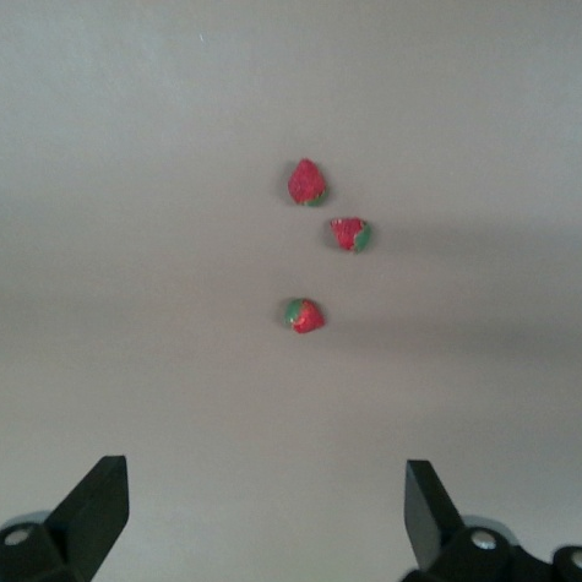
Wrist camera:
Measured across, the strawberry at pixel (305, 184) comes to 3 centimeters.
